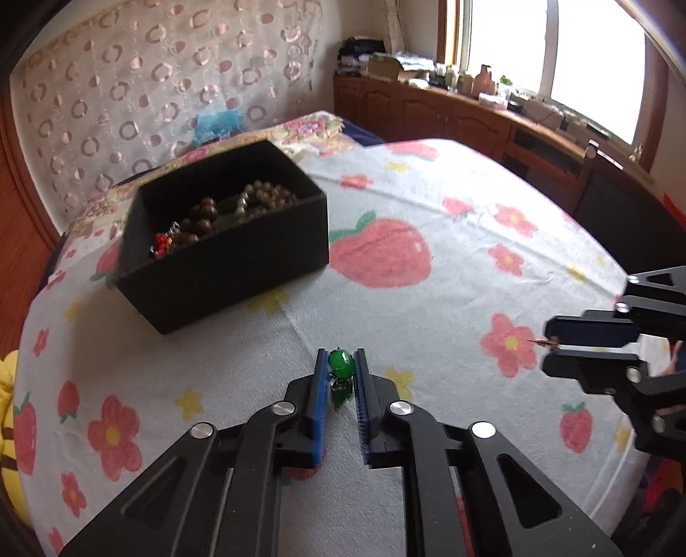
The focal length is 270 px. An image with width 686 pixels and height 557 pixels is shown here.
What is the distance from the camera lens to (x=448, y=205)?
239mm

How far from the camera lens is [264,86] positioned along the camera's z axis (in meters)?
1.53

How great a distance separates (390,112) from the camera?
4.918 ft

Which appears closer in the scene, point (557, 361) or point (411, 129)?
point (557, 361)

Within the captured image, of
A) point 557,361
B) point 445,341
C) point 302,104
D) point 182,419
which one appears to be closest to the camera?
point 557,361

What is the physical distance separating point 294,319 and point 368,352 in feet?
0.16

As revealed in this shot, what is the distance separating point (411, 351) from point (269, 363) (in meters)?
0.08

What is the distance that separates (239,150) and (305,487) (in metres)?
0.25

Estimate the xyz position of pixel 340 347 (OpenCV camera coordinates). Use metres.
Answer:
(-0.001, 0.038, 0.143)

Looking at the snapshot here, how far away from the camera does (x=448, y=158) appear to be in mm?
320

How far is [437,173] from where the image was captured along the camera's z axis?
11.25 inches

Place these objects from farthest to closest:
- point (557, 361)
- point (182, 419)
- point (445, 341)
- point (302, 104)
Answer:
point (302, 104), point (445, 341), point (182, 419), point (557, 361)

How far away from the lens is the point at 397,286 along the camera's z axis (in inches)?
6.78

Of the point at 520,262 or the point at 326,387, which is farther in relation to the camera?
the point at 520,262

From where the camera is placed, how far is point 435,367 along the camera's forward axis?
0.13 meters

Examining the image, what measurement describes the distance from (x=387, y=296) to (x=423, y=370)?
0.172 feet

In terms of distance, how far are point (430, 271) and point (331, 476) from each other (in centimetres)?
14.5

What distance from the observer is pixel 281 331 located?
0.15 m

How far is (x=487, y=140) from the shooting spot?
104.5 cm

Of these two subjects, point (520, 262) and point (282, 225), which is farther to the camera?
point (520, 262)

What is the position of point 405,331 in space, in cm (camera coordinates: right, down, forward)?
(3.6, 3.0, 15.0)

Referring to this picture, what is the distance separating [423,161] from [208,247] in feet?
0.93

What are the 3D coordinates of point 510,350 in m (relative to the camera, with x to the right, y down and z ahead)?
(0.106, 0.044, 0.139)
